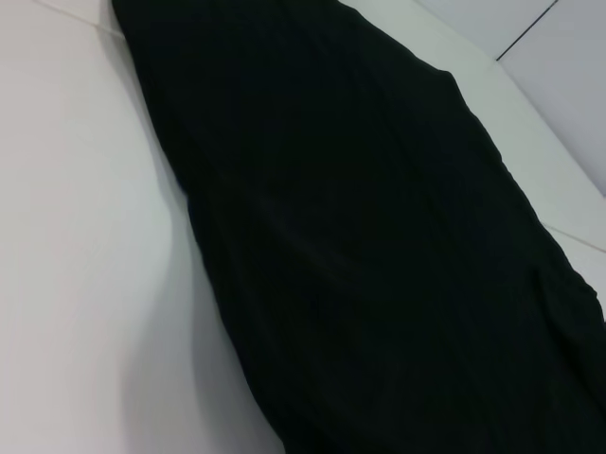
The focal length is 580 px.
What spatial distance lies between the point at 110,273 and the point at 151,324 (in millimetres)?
29

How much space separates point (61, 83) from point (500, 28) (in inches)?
42.73

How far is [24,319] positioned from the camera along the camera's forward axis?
0.215 meters

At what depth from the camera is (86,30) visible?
35.3 centimetres

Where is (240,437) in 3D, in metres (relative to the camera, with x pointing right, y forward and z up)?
(-0.023, 0.240, -0.086)

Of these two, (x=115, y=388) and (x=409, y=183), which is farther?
(x=409, y=183)

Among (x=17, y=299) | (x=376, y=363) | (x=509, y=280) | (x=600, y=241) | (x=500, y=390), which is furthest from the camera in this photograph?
(x=600, y=241)

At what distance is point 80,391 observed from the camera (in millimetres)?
211

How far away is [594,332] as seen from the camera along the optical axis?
0.534 m

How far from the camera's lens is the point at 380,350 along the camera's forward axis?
1.044 feet

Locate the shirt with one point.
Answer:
(379, 246)

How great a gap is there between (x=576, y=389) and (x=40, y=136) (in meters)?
0.409

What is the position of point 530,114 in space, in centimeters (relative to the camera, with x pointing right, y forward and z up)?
(43.6, 108.5, 21.6)

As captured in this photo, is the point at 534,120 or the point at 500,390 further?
the point at 534,120

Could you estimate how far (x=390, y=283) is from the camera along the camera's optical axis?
1.231 feet

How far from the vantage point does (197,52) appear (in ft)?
1.366

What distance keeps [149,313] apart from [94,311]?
0.024 meters

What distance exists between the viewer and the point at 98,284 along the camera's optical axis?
24.4cm
